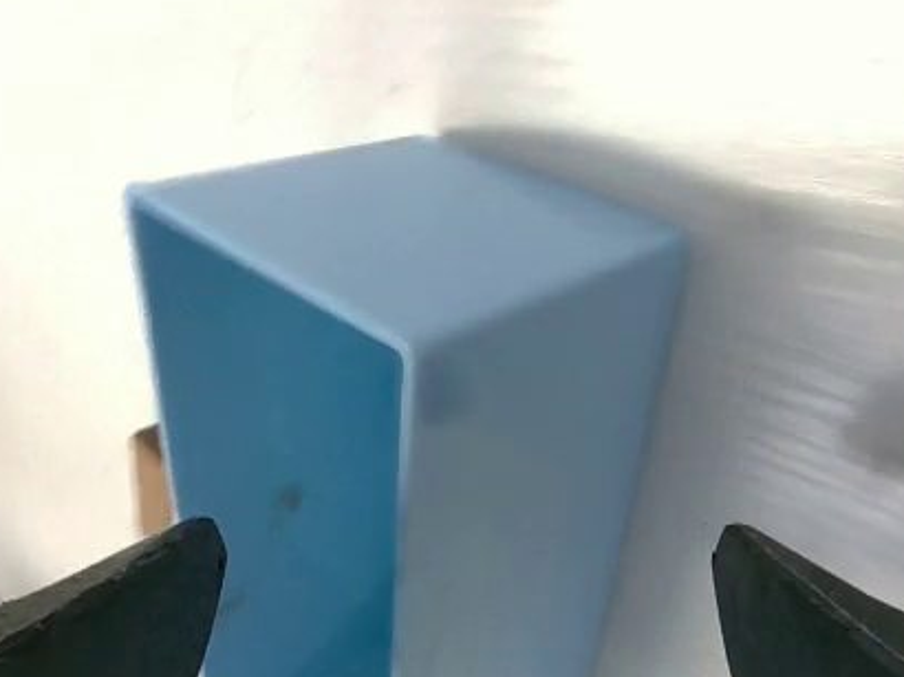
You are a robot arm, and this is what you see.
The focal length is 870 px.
[request] Robot, is the light blue tray at [406, 336] under 3 cm from your finger tips? Answer yes or no.
[reply] No
